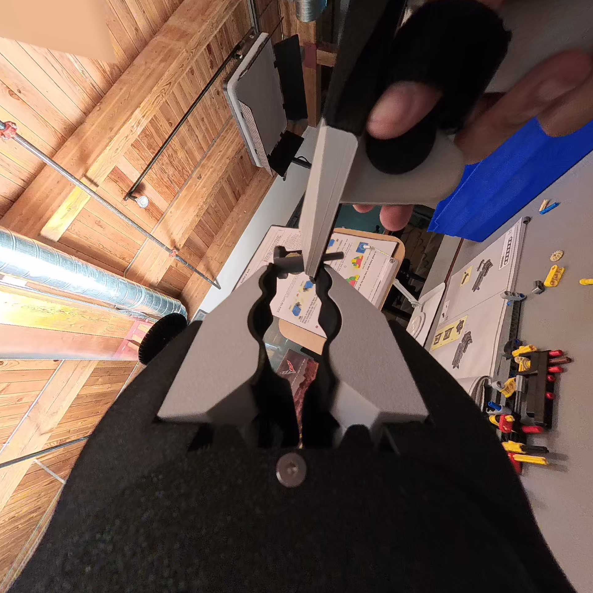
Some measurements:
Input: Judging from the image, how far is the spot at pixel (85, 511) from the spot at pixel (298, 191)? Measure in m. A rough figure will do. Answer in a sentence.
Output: That's roughly 5.1 m.
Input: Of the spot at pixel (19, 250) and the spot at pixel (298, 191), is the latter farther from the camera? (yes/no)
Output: yes
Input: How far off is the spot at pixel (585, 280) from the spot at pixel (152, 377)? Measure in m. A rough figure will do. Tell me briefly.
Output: Straight line: 0.3 m.
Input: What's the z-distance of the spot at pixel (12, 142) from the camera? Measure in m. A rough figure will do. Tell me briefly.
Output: 1.8 m or so.
